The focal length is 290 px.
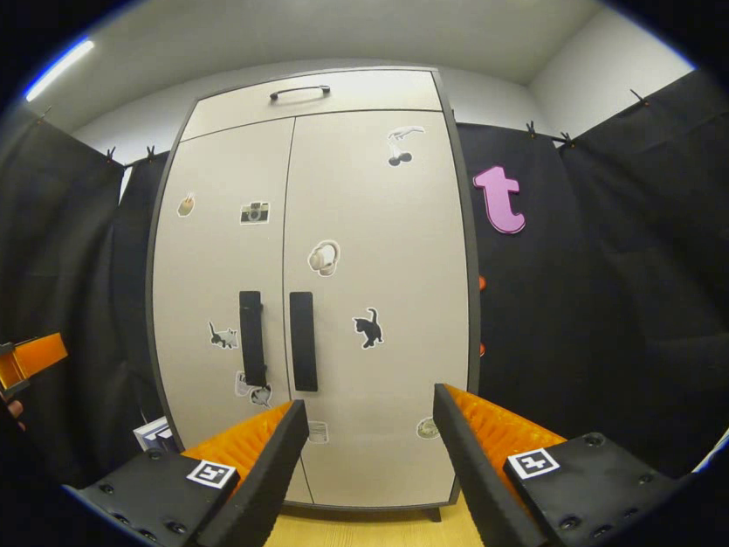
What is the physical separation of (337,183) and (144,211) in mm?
982

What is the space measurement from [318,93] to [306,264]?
37.2 centimetres

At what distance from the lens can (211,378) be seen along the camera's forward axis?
36.9cm

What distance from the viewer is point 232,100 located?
1.403ft

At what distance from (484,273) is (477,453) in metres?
0.857

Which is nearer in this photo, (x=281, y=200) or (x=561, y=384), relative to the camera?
(x=281, y=200)

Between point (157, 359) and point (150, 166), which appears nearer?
point (157, 359)

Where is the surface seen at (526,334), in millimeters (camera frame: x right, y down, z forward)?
(552, 231, 814)

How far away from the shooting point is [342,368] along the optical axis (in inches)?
14.03

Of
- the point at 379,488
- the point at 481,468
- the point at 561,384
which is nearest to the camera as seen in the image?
the point at 481,468

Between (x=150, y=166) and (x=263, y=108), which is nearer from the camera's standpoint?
(x=263, y=108)

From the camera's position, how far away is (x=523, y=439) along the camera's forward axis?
7.7 cm

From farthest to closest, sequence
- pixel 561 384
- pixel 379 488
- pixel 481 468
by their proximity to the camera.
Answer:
pixel 561 384, pixel 379 488, pixel 481 468

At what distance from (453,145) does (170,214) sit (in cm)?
49.1

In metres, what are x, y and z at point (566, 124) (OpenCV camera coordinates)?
(1.065, -0.909, 0.985)

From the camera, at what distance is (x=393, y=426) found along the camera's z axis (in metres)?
0.343

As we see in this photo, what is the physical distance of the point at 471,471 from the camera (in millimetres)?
70

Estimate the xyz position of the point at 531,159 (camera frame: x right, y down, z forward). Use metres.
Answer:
(0.664, -0.523, 0.888)

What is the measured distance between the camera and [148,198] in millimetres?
854

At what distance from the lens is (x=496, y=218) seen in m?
0.866

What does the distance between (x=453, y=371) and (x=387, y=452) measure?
17.7cm

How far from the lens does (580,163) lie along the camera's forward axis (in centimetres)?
83.7

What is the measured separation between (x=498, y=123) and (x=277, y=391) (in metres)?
1.437
